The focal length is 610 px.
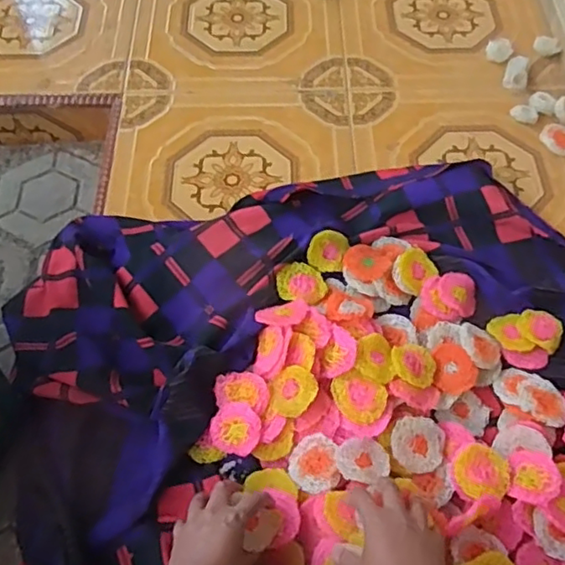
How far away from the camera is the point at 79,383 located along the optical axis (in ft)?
2.541

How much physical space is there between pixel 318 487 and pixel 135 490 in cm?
21.1

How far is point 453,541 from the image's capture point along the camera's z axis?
0.649 m

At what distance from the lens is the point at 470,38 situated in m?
1.096

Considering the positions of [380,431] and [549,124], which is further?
[549,124]

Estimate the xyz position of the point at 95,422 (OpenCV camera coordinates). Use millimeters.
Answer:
(-227, 170, 735)

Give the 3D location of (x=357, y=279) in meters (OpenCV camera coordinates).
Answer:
(0.102, -0.004, 0.823)

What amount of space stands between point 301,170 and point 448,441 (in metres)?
0.466

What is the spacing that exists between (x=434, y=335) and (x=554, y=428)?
0.177 m

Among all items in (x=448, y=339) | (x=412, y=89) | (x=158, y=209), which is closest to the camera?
(x=448, y=339)

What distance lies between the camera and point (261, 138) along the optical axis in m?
0.985

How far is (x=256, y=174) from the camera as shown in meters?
0.953

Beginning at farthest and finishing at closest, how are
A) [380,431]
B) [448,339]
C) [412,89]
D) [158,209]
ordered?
[412,89] → [158,209] → [448,339] → [380,431]

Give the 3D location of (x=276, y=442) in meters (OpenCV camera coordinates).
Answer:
(-0.008, 0.191, 0.722)

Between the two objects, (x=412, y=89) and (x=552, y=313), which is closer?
(x=552, y=313)

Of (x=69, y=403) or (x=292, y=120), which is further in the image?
(x=292, y=120)

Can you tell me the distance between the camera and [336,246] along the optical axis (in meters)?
0.852

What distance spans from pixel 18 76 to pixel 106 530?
78.9 centimetres

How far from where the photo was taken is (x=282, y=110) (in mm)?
1015

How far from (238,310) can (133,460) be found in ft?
0.730

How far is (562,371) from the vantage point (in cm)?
78.3

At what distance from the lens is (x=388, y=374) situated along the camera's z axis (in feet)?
2.411

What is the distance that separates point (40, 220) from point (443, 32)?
0.793 meters
